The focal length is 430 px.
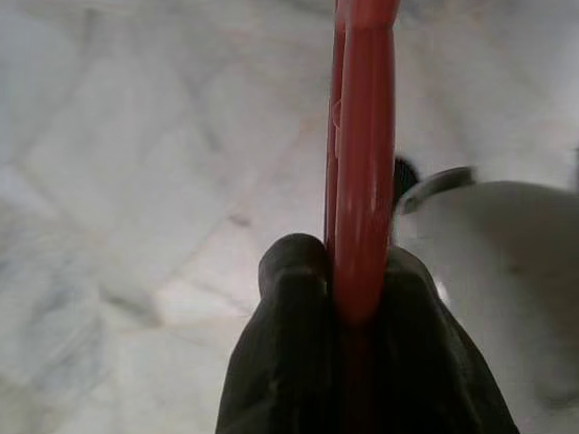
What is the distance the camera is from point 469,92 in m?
0.56

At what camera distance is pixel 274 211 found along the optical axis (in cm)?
64.7

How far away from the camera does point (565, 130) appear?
556mm

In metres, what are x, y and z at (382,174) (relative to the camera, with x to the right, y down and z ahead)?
(0.014, -0.006, 0.065)

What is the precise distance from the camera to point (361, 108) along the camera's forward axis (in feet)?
0.21

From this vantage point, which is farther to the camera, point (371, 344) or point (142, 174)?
point (142, 174)

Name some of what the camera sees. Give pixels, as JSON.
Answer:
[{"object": "red plastic hanger", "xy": [362, 121]}]

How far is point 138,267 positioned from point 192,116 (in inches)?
10.27

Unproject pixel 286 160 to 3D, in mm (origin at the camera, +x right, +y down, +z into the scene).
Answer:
(-4, -82, 629)

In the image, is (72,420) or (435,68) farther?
(72,420)

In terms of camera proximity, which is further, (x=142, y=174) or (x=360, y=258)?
(x=142, y=174)

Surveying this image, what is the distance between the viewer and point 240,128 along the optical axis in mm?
631

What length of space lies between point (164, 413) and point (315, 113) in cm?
57.8

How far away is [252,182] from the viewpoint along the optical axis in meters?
0.64

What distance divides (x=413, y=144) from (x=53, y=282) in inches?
25.23

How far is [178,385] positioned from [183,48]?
21.54 inches

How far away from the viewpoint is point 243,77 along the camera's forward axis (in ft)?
2.02

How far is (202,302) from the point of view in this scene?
696 millimetres
